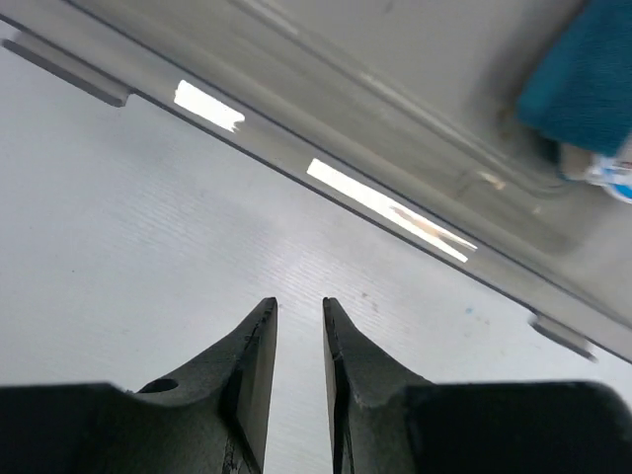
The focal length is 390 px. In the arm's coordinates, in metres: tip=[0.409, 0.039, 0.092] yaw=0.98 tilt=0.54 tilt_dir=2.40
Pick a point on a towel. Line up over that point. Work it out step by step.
Towel: at (576, 99)
Spot straight below the gripper: (293, 235)
Error right in the picture ≈ 0.132 m
Error up in the picture ≈ 0.079 m
Picture right, in the arm's axes = (cos(yaw), sin(yaw)) = (cos(0.98), sin(0.98)) = (0.557, 0.830)
Picture up, in the arm's axes = (-sin(yaw), cos(yaw)) = (-0.830, 0.557)
Move = error right × picture right + error up × picture up = 0.132 × (0.557, 0.830) + 0.079 × (-0.830, 0.557) = (0.008, 0.154) m
New position = tip + move = (0.409, 0.039) + (0.008, 0.154) = (0.417, 0.193) m
Distance to move = √(0.008² + 0.154²) = 0.154 m
Already lined up (within 0.02 m)? 0.154 ≥ 0.02, so no
